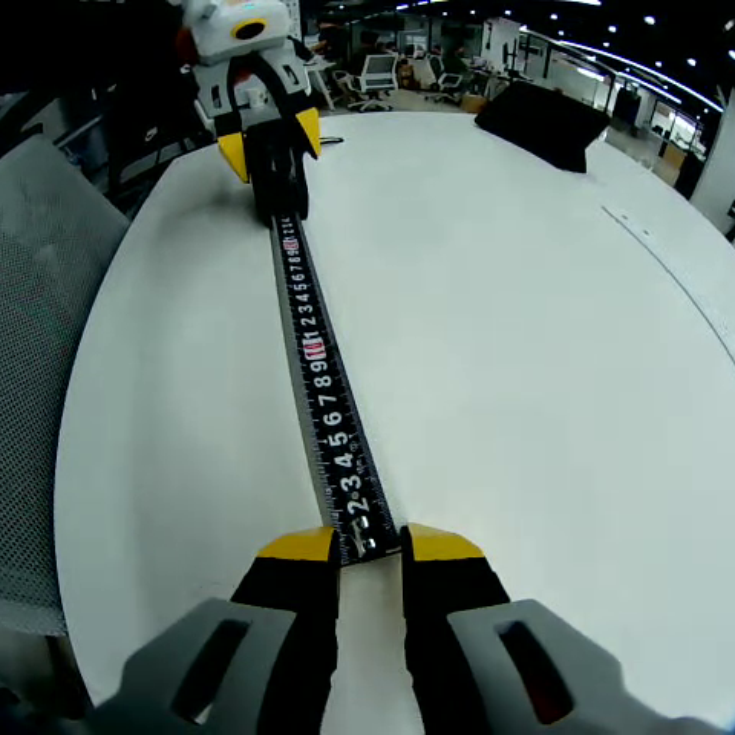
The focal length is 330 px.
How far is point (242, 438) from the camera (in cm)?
15.1
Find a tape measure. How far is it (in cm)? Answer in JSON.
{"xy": [340, 460], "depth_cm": 12.9}
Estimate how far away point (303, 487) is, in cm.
13.8
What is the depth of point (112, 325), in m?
0.201
